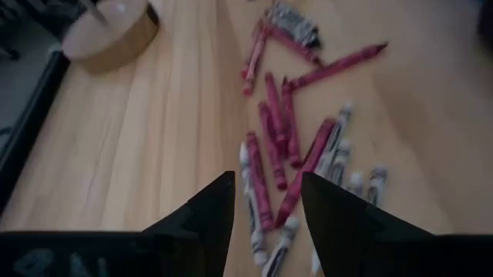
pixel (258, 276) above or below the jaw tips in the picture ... below
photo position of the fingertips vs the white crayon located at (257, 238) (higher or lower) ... higher
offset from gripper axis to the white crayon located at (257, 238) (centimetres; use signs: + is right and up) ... (-0.4, -6.1)
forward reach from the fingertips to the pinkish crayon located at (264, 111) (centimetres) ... 11.8
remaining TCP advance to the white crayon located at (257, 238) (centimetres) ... 3.6
